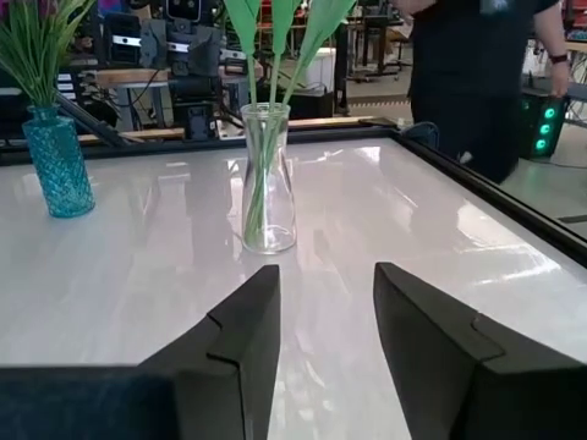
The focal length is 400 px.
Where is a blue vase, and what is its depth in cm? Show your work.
Position in the image: (58, 165)
Edges: (43, 107), (73, 217)
Span in pixels = √((73 − 43)² + (217 − 107)²) = 114 px
Real span ≈ 13.3 cm
Distance from the camera = focal length × real span / span in pixels = 400 × 13.3 / 114 = 46.7 cm
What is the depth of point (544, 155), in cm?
313.9
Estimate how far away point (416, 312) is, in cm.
7.7
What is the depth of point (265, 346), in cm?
8.6
